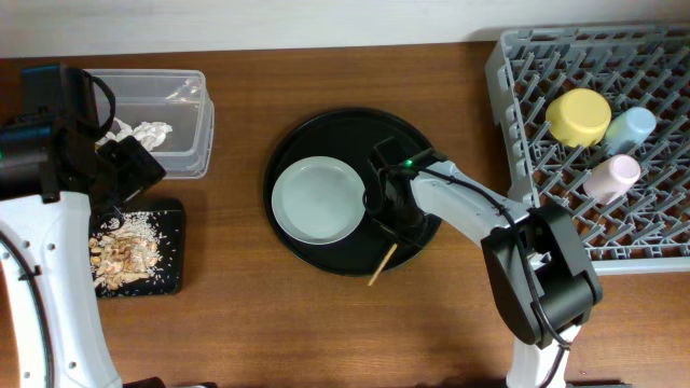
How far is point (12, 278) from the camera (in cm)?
37.6
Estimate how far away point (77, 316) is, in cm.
38.3
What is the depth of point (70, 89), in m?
0.470
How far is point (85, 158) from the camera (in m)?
0.422
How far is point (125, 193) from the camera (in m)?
0.566
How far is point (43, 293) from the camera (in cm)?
37.5
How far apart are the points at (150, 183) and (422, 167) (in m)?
0.345
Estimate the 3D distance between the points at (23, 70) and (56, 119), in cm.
9.5
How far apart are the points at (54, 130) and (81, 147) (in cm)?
2.9
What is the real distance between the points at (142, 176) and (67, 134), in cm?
17.9
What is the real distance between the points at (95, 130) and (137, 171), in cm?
8.8
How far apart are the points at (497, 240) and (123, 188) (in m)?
0.417
